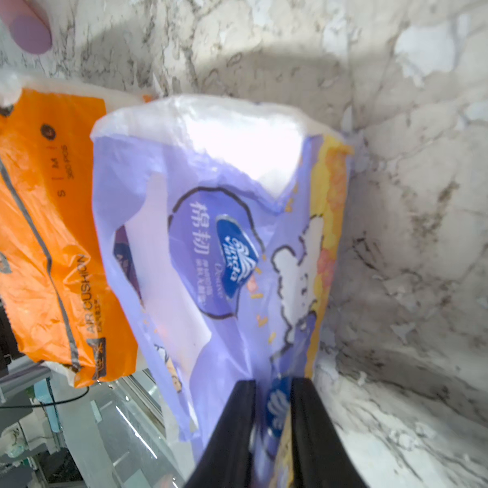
What's the approach distance from the fingertips to the bright orange pack near x=20, y=144? Use metres. Just the number. 0.06
Estimate the vertical offset, in the end effector's frame, from the end-effector axis to the bright orange pack near x=20, y=144. Use metres. 0.07 up
you're the gripper. is the lilac pack near x=221, y=177 less than 0.1 meters from your fingertips? yes
Left of the end effector or right of it, where's the bright orange pack near x=20, y=144? left
